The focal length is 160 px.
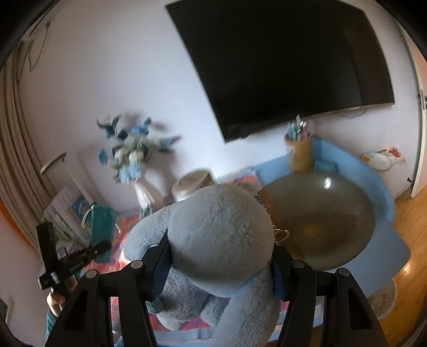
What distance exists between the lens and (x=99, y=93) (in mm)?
458

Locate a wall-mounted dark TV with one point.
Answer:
(288, 61)

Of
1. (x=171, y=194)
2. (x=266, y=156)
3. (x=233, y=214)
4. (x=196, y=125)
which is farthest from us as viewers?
(x=171, y=194)

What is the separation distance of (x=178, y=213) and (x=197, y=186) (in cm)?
13.1

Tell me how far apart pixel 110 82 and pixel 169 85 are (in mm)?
255

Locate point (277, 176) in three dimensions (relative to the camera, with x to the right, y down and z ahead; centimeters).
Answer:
(21.3, -4.4, 52.9)

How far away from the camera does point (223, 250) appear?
8.0 centimetres

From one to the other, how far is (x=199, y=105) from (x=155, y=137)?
20.4 centimetres

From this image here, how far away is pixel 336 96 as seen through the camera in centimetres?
39.8

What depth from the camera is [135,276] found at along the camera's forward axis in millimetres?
62

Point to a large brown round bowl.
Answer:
[318,221]

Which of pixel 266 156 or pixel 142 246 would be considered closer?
pixel 142 246

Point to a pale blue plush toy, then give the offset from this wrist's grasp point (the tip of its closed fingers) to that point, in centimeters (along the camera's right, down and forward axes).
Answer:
[221,232], offset (0.2, -1.4, -4.7)

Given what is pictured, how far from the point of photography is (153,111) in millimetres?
525

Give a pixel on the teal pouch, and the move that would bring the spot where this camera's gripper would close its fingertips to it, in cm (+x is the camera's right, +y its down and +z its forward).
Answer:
(103,227), offset (-21.3, 3.5, 12.5)

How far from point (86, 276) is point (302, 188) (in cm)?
42.6

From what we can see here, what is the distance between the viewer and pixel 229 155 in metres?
0.627

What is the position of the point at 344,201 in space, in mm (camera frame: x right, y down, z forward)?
(286, 26, 278)

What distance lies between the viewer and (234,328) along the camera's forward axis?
5.6 cm

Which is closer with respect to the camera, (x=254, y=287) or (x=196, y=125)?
(x=254, y=287)

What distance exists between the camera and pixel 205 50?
34.7 cm
